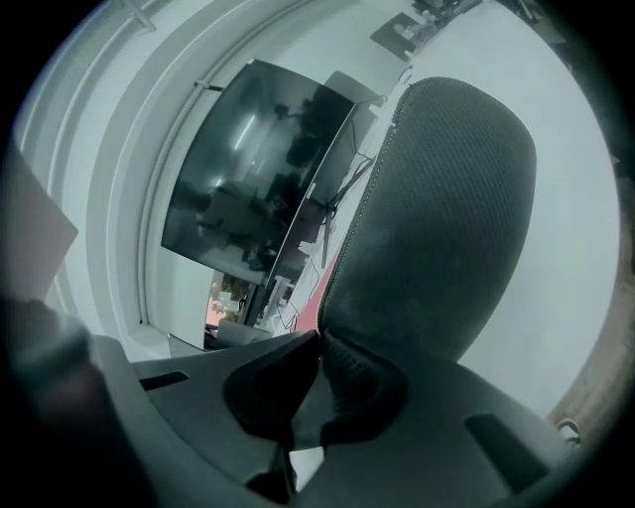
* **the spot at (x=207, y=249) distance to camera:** 36 centimetres.
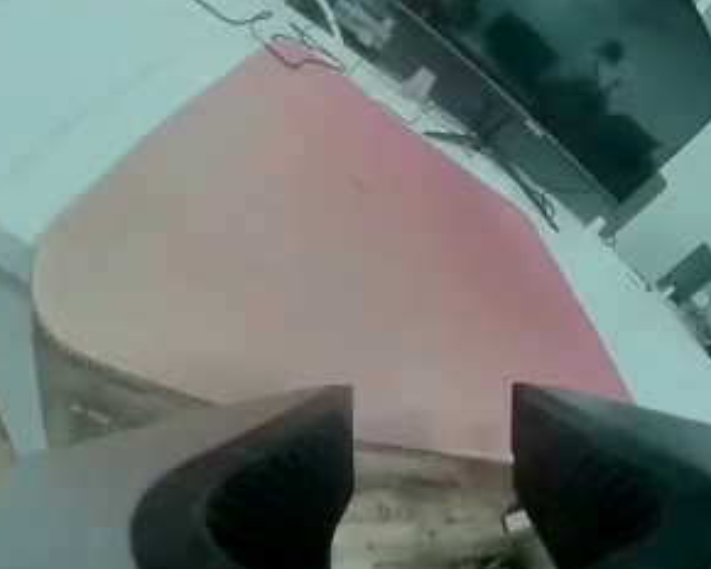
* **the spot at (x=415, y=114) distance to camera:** 54 centimetres.
